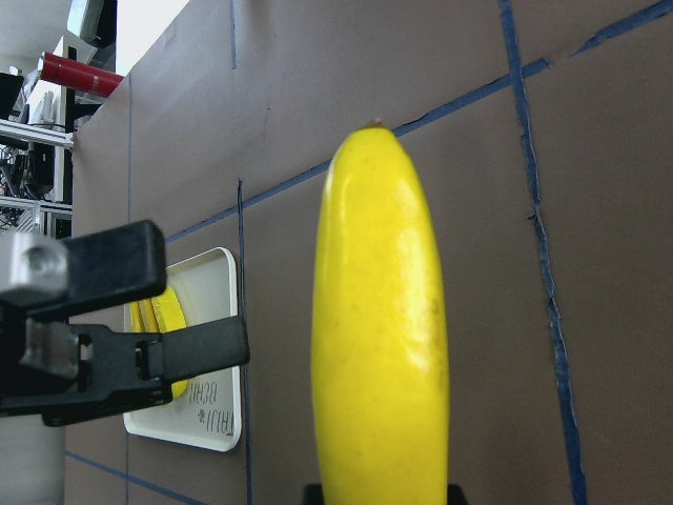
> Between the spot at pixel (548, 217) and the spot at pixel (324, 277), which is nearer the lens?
The spot at pixel (324, 277).
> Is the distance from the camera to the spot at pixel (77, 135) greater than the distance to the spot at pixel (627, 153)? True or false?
True.
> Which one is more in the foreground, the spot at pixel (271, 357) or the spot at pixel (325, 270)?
The spot at pixel (325, 270).
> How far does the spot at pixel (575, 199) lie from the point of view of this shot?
Around 33.8 cm.
